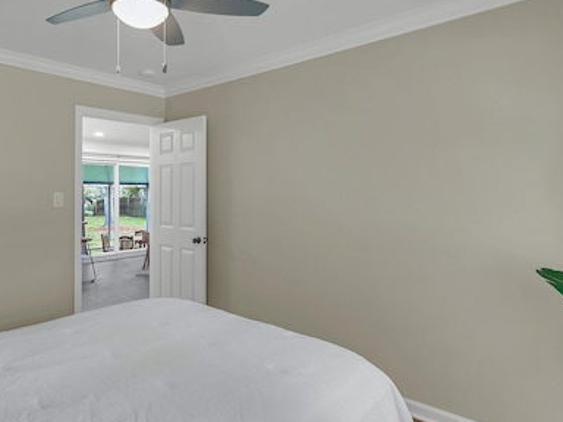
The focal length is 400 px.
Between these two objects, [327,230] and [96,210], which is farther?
[96,210]

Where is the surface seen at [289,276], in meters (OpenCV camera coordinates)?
(0.05, 0.50, 3.11)

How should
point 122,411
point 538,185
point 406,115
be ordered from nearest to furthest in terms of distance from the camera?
point 122,411 → point 538,185 → point 406,115

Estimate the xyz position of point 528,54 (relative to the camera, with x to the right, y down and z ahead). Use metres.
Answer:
(1.25, -0.80, 2.12)

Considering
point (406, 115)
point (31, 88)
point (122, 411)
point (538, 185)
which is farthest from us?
point (31, 88)

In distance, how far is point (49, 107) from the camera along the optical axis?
10.2ft

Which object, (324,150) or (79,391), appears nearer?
(79,391)

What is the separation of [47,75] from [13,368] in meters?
2.49

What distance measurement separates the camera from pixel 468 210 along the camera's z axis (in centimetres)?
232

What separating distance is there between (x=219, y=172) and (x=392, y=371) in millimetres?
2073

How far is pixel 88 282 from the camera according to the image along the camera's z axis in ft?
20.5

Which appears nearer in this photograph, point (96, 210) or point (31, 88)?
point (31, 88)

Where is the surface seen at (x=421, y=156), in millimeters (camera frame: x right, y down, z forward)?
(827, -332, 2464)

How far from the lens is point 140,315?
207cm

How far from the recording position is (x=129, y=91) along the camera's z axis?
3.65m

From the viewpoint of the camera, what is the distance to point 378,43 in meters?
2.60

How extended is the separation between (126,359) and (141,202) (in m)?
8.38

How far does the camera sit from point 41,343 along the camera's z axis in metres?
1.69

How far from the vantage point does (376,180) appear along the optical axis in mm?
2646

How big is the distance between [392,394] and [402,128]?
1559 mm

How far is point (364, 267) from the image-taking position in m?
2.72

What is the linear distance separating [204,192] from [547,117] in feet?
8.12

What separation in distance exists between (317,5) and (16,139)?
240 centimetres
